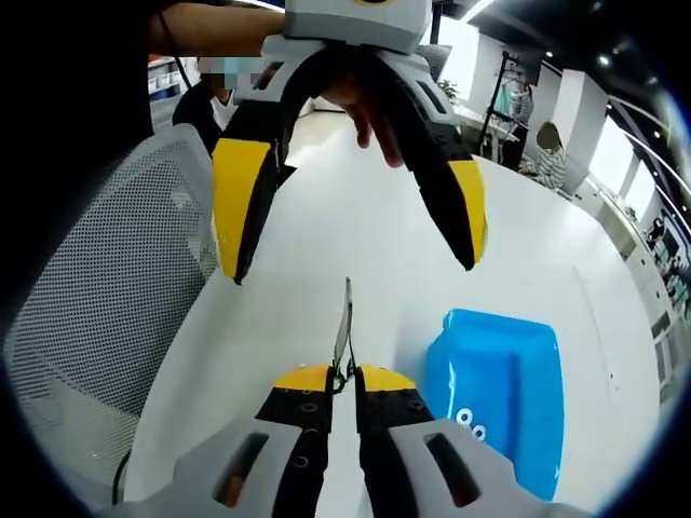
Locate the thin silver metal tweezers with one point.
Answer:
(343, 324)

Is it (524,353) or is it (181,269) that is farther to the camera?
(181,269)

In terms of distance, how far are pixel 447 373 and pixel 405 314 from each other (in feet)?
0.283

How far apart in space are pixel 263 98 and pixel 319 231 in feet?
0.661

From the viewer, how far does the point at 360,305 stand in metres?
0.208

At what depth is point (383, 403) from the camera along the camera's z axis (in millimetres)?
72

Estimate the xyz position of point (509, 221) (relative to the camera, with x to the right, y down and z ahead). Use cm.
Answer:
(30.3, -7.9, 34.3)

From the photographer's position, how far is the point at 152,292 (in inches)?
6.69

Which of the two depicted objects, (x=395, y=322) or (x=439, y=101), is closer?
(x=439, y=101)

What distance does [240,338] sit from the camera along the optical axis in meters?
0.175

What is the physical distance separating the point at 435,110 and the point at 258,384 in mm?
215

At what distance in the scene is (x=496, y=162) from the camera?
1.722 metres

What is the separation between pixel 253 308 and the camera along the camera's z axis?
7.73 inches

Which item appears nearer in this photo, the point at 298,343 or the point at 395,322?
the point at 298,343

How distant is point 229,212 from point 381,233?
8.91 inches

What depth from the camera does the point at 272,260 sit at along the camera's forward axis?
0.774 feet

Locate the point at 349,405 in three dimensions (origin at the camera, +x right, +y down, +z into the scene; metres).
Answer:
(0.002, 0.106, 0.148)

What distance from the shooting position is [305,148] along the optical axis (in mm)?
2328
